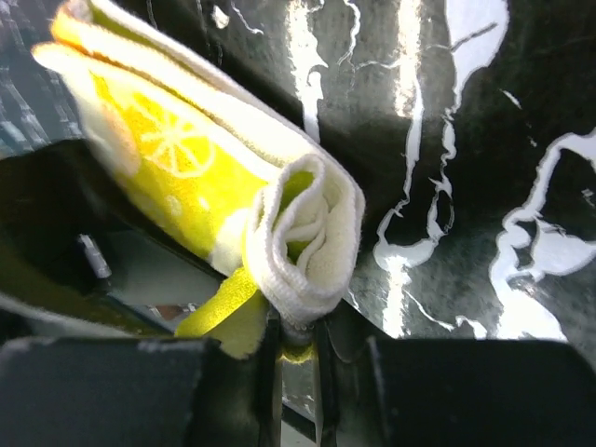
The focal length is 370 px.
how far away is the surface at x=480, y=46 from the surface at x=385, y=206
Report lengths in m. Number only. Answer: 0.054
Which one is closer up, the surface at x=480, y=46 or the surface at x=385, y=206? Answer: surface at x=480, y=46
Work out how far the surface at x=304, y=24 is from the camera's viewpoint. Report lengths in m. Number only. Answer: 0.104
